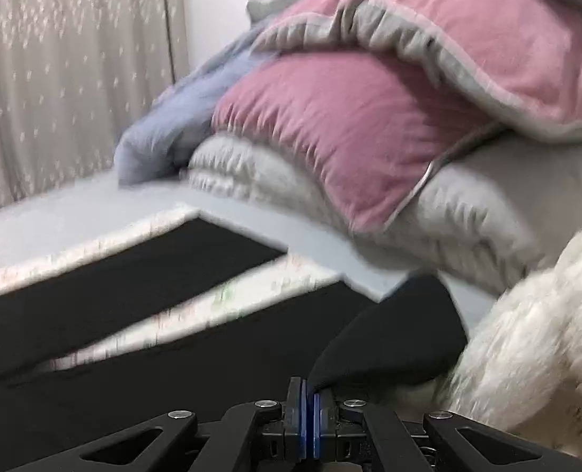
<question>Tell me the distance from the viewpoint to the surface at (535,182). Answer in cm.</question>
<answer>The depth is 31.4 cm.</answer>
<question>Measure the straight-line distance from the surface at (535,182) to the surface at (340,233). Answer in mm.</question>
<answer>Roughly 238 mm.</answer>
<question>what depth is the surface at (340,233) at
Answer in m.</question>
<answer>Roughly 0.479 m from the viewpoint.</answer>
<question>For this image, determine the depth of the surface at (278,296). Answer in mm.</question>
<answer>The depth is 328 mm.</answer>
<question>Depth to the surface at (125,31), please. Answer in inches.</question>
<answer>Around 75.6 in.</answer>
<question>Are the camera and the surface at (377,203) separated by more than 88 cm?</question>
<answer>No</answer>
